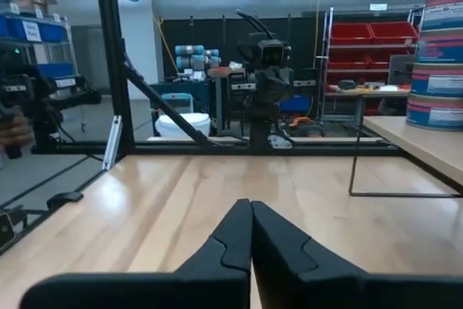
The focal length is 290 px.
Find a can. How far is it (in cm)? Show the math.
Pixel: (434, 112)
Edges: (442, 129), (443, 97)
Size in pixels = sqrt((443 - 442)**2 + (129 - 97)**2) = 32 px
Actual size ~ 4.2 cm
Distance = focal length * actual size / size in pixels = 290 * 4.2 / 32 = 38.1 cm
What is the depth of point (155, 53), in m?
4.48
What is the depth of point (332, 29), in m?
3.67
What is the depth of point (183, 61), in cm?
295.6
